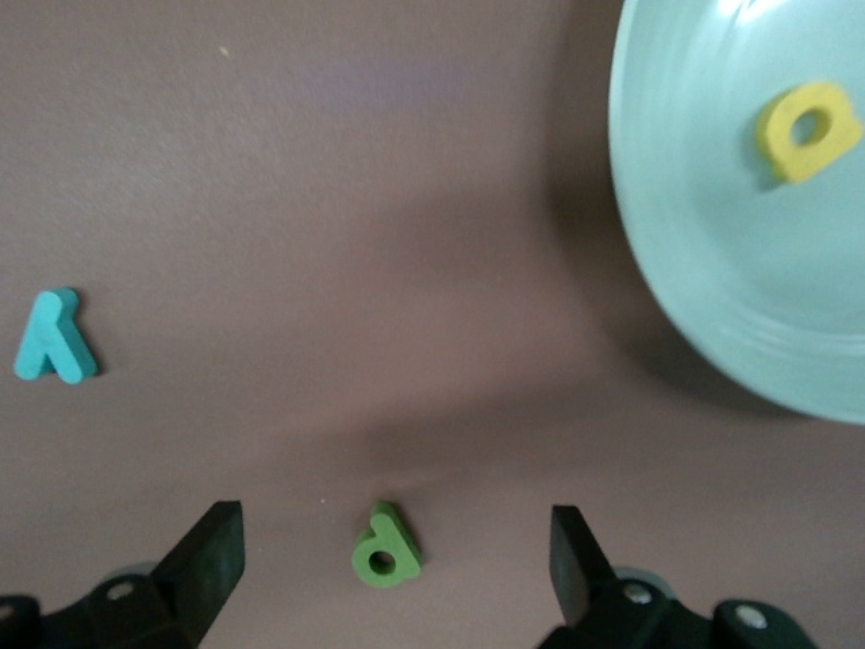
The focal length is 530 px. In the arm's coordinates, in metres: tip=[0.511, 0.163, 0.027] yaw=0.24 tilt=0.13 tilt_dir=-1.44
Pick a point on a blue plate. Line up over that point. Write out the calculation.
Blue plate: pixel (752, 260)
Where the gripper would land: (407, 461)
Offset right in the image ≈ 0.115 m
Offset up in the image ≈ 0.077 m
Image right, in the arm's axes = (cos(yaw), sin(yaw)) = (cos(0.24), sin(0.24)) = (0.971, 0.238)
Image up, in the arm's axes = (-sin(yaw), cos(yaw)) = (-0.238, 0.971)
Move = offset right · image right + offset up · image up = 0.115 · (0.971, 0.238) + 0.077 · (-0.238, 0.971) = (0.093, 0.102) m
Goal = tip + move = (0.511, 0.163) + (0.093, 0.102) = (0.604, 0.265) m
Length of the move = √(0.093² + 0.102²) = 0.138 m
Lined up already (within 0.02 m)? 0.138 ≥ 0.02, so no
